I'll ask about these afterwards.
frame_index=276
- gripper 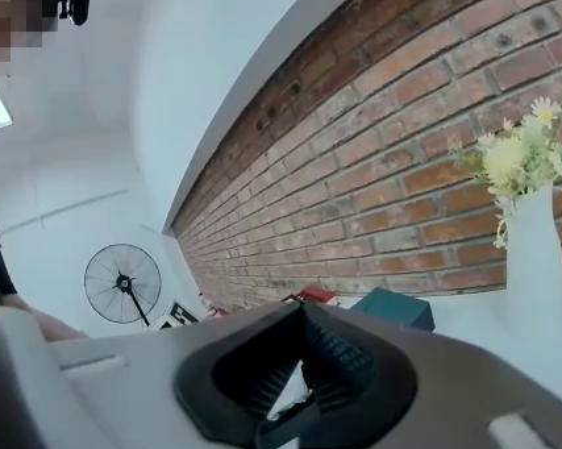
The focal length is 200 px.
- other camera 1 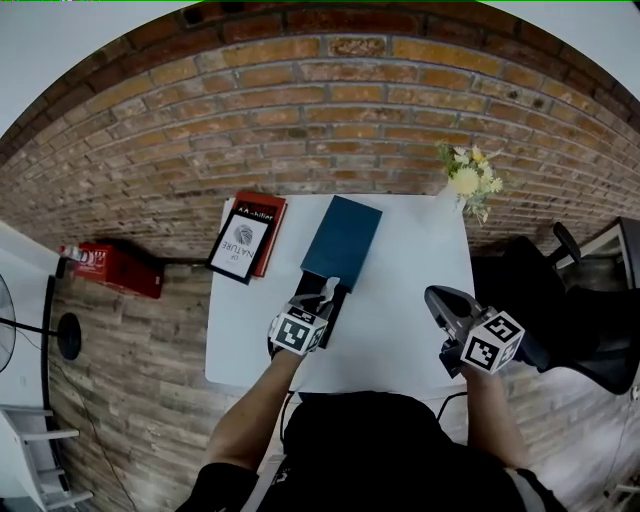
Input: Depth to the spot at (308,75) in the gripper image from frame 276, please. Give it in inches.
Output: 16.8 inches, roughly.
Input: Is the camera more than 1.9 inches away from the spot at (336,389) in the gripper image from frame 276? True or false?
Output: true
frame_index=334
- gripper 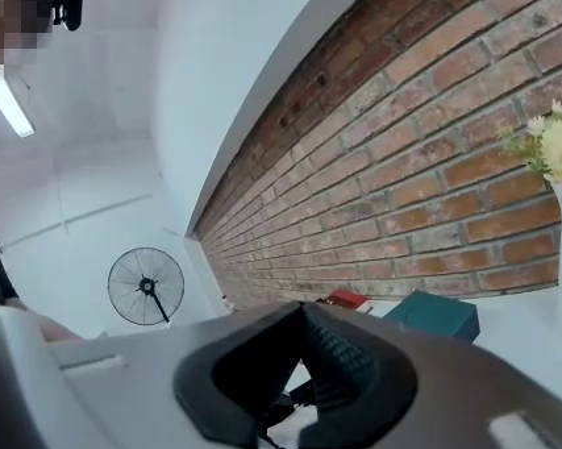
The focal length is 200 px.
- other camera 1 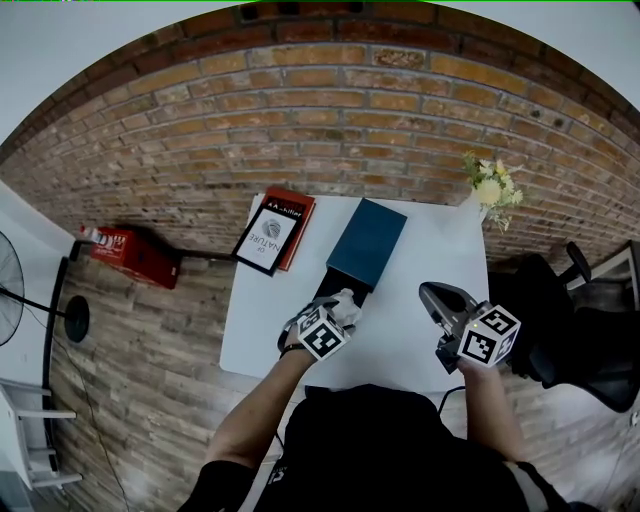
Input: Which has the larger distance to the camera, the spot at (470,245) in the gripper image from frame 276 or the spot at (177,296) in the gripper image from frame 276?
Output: It would be the spot at (177,296) in the gripper image from frame 276.
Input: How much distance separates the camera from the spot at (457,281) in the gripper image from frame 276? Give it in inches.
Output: About 13.3 inches from the camera.
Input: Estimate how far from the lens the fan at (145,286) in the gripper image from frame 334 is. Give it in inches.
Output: 75.7 inches or so.
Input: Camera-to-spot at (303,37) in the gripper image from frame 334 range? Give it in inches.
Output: Maybe 12.6 inches.
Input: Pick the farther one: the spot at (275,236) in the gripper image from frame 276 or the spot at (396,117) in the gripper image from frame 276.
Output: That would be the spot at (275,236) in the gripper image from frame 276.
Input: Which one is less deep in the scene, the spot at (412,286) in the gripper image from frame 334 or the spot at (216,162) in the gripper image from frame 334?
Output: Pretty sure it's the spot at (412,286) in the gripper image from frame 334.
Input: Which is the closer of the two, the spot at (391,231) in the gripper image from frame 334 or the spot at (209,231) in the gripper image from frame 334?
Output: The nearer one is the spot at (391,231) in the gripper image from frame 334.
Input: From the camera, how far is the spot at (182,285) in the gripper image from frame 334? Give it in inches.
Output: 89.9 inches or so.
